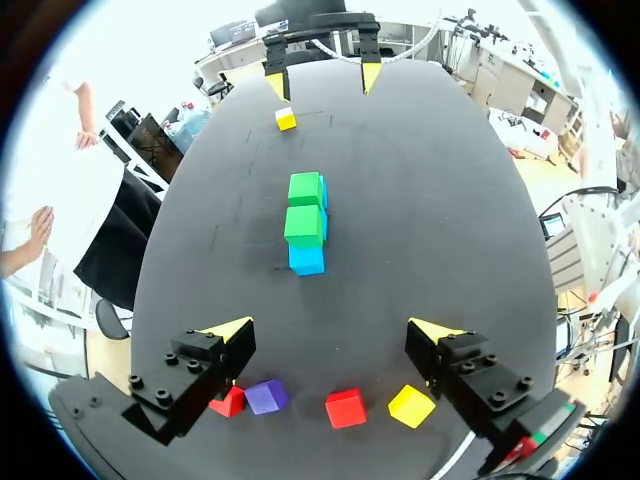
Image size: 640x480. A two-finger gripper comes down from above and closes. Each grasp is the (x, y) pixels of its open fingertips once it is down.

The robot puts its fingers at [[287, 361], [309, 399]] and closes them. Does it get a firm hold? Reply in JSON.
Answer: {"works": false, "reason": "misses"}

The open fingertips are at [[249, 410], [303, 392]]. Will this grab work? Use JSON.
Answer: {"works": true}

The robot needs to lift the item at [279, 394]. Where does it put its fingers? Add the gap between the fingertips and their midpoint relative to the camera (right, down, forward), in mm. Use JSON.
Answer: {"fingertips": [[249, 411], [296, 379]], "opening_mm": 76, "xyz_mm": [-61, 160, 172]}

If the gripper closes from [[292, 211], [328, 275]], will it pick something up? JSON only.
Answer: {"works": false, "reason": "blocked"}

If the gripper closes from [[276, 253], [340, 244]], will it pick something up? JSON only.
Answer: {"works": true}

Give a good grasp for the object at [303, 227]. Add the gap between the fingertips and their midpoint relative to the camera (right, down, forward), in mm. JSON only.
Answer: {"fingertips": [[280, 245], [335, 242]], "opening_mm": 58, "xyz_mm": [-23, -1, 211]}

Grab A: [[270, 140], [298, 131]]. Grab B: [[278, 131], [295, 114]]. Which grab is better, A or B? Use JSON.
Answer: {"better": "B", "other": "misses"}

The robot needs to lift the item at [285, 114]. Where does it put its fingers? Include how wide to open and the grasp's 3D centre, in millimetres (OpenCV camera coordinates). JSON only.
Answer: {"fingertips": [[274, 127], [300, 118]], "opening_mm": 50, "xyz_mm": [-79, -226, 337]}

